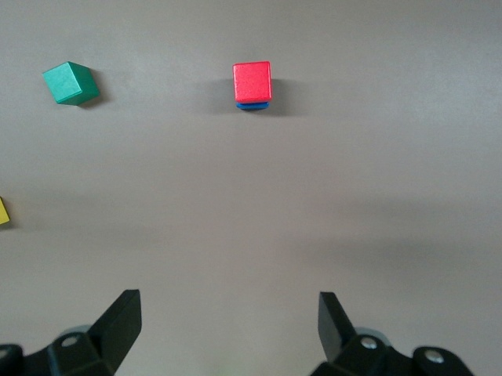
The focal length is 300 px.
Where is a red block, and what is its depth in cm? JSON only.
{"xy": [252, 76], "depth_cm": 40.4}
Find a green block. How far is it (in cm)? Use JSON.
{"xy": [70, 81], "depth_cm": 45.7}
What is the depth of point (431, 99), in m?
0.484
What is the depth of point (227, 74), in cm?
49.3
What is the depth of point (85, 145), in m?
0.529
